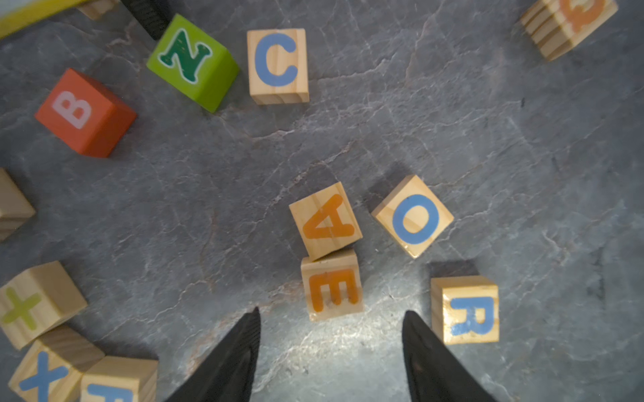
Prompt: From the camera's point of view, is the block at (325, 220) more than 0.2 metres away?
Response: No

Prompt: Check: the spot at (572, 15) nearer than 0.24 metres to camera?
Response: Yes

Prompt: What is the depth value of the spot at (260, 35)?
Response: 0.113 metres

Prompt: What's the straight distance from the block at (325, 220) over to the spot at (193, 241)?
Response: 0.078 metres

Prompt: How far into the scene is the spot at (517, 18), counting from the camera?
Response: 0.128 metres

